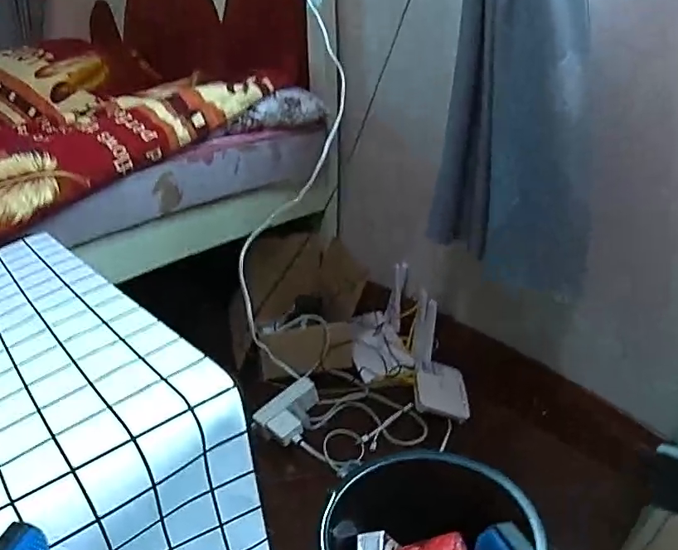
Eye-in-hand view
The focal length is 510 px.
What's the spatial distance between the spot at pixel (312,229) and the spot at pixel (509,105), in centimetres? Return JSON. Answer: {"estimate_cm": 65.4}
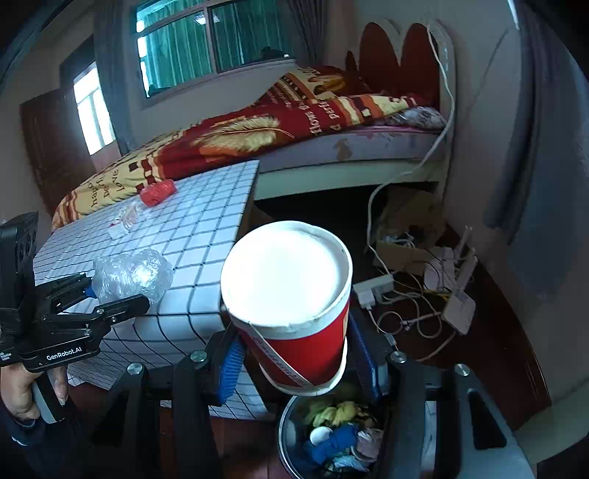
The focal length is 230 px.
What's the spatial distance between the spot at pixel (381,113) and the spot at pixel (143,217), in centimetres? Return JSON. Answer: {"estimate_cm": 76.5}
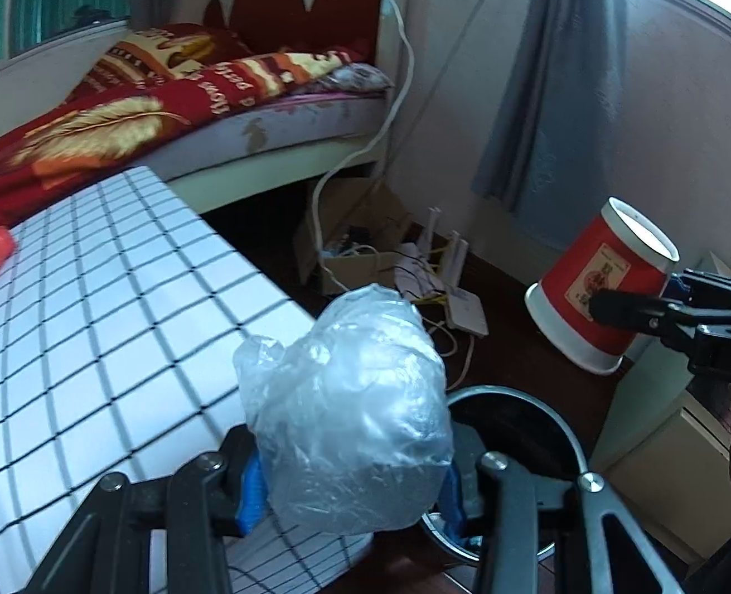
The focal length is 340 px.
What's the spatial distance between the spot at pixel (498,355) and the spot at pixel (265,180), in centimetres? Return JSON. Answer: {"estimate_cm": 69.7}
